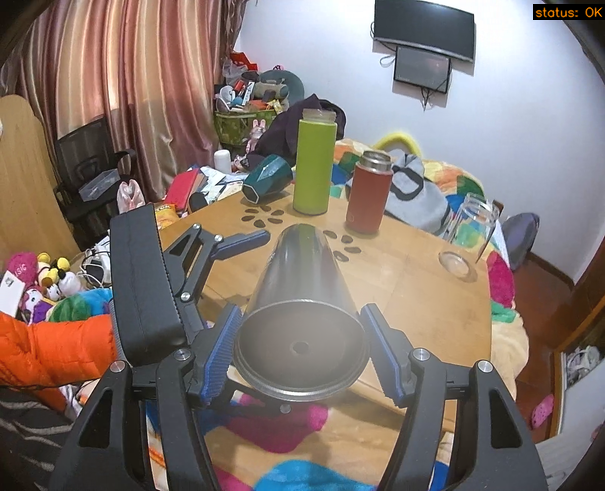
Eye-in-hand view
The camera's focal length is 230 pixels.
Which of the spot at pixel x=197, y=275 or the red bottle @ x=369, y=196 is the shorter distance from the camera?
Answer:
the spot at pixel x=197, y=275
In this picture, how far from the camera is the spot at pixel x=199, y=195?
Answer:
approx. 781 mm
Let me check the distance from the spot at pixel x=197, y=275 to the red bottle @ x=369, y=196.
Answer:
approx. 263 mm
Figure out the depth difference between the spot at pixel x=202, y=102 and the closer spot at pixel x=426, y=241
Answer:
approx. 1167 mm
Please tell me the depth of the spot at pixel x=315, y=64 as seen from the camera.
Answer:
approx. 1468 mm
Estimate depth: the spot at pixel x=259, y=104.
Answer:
approx. 1577 mm
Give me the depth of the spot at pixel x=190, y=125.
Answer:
approx. 1559 mm
